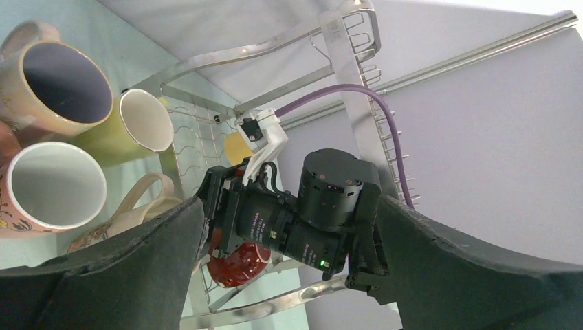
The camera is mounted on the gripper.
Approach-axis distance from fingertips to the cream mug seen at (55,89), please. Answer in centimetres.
18.9 centimetres.
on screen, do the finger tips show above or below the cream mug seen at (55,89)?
Below.
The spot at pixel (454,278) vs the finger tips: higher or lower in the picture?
Lower.
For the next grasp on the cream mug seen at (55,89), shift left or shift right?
Left.
